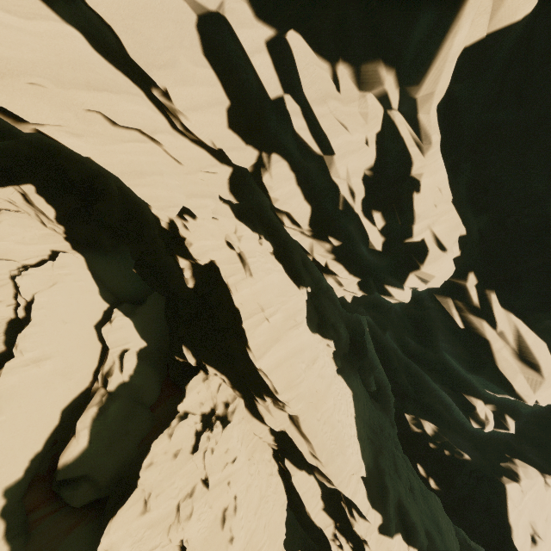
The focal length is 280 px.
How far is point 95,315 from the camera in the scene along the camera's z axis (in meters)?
16.6

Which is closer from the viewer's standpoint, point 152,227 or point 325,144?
point 325,144

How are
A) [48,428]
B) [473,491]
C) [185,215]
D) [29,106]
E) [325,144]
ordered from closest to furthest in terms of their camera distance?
[29,106], [325,144], [185,215], [48,428], [473,491]

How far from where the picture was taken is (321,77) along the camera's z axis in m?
8.59

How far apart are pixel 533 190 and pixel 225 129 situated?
14.9 metres

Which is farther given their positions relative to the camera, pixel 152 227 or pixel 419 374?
pixel 419 374

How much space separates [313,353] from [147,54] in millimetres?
14709

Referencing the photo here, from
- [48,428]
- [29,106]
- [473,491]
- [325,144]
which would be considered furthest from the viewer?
[473,491]

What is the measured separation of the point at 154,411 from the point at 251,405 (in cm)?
527

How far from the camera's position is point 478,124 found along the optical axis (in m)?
11.6

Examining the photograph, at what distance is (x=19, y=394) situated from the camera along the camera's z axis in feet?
39.0

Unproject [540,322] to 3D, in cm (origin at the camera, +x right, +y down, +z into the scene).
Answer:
(1291, 229, 1343)

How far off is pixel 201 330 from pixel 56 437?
757 centimetres

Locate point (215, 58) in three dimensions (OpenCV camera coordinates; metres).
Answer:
(-1.97, -7.16, 9.07)

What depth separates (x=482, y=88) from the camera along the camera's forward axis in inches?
396

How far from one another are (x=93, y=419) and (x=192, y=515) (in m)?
6.13

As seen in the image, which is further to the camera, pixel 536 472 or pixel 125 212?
pixel 536 472

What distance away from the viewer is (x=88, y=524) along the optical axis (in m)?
10.7

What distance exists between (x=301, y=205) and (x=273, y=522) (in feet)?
51.7

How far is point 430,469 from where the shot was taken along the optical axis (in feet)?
53.5

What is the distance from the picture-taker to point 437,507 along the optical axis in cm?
2181

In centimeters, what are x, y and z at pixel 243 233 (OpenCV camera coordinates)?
(-154, -199, 1315)

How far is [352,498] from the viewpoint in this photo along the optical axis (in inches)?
605
